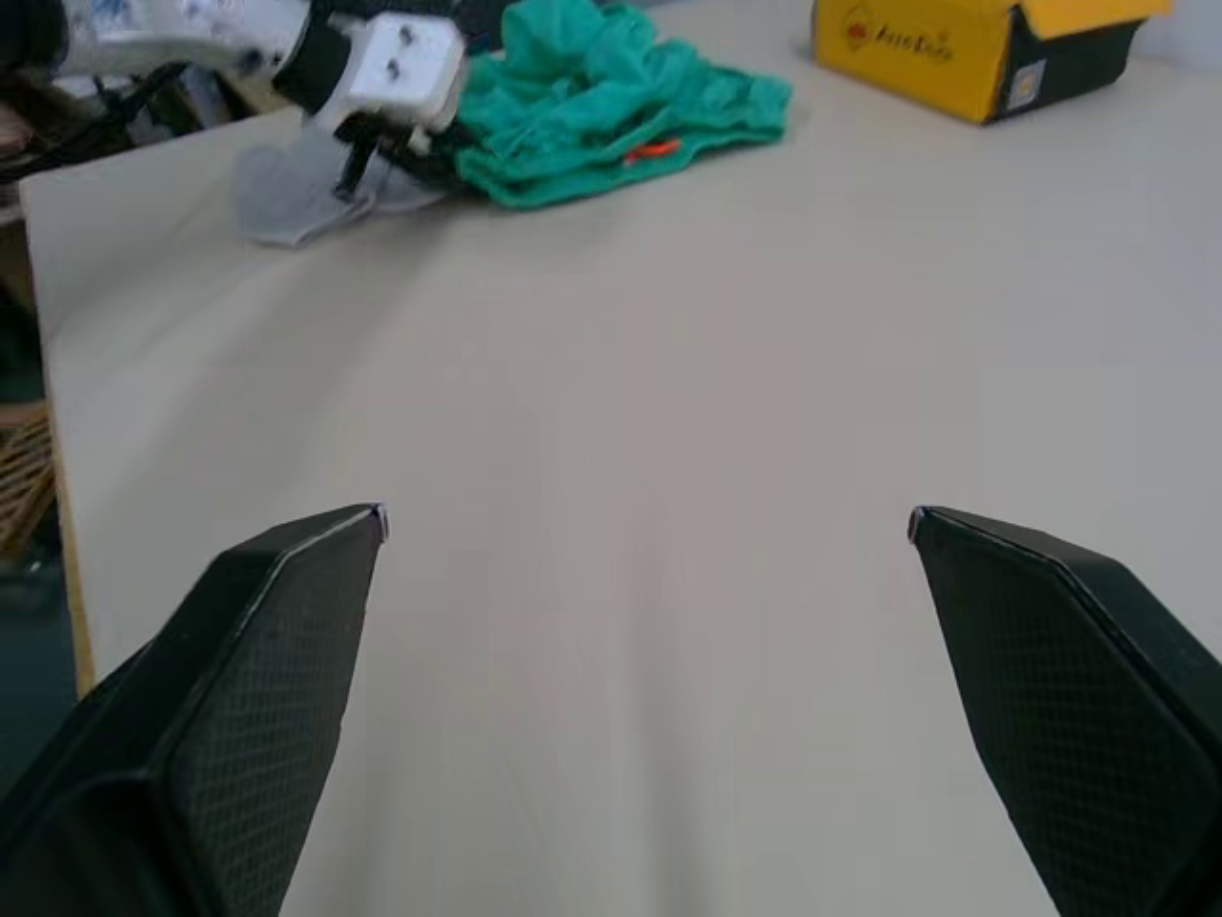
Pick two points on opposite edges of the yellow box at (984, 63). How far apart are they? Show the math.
Real size ≈ 21.8 cm
Opposite edges: (816, 63), (1125, 63)
Size in pixels = 1125 - 816 = 309 px
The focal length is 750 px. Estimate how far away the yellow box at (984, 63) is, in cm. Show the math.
Depth = focal length · real size / size in pixels = 750 · 21.8 / 309 = 52.9 cm
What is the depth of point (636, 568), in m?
0.251
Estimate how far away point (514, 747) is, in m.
0.209
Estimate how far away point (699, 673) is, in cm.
21.8
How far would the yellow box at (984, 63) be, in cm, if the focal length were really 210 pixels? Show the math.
Depth = focal length · real size / size in pixels = 210 · 21.8 / 309 = 14.8 cm
